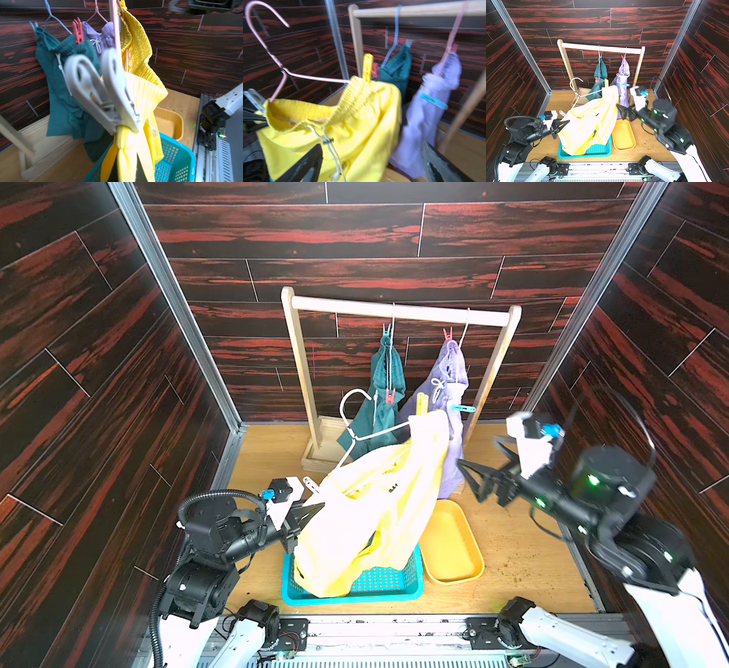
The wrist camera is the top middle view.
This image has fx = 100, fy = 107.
does the yellow clothespin near (367, 67) sit closer to the lens than the surface at (388, 69) does

yes

For the surface at (251, 122) and the surface at (324, 11), whose distance to the camera is larger? Answer in a sentence.

When the surface at (251, 122) and the surface at (324, 11) are compared by camera distance, the farther is the surface at (324, 11).

Between the surface at (252, 119) and the surface at (335, 54), which is at greater depth? Answer in a sentence.

Comparing the surface at (335, 54) and the surface at (252, 119), the more distant object is the surface at (335, 54).

what is distance of the surface at (298, 62) to the camera
Answer in a sentence.

From where the picture was taken, the surface at (298, 62) is about 714mm away.

